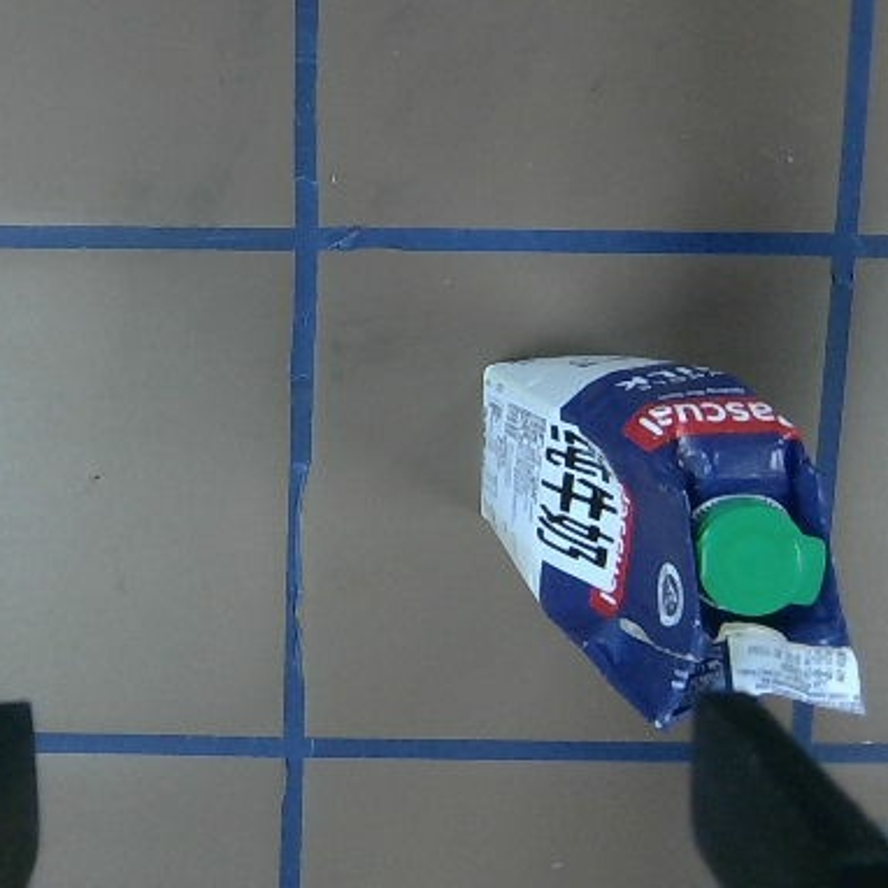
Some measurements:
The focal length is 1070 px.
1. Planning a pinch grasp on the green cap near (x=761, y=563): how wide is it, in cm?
3.5 centimeters
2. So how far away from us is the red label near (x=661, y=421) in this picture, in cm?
32.2 centimeters
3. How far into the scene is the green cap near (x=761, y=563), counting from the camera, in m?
0.298 meters
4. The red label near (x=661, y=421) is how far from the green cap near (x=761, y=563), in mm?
48 millimeters
